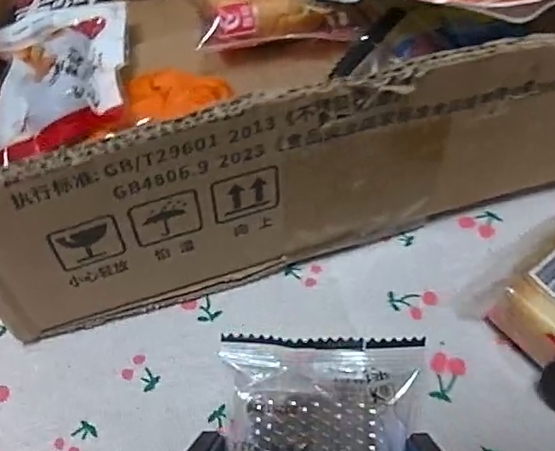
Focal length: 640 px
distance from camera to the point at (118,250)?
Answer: 18.0 cm
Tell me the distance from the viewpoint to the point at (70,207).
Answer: 16.0 cm
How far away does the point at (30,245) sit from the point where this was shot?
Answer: 16.5 cm
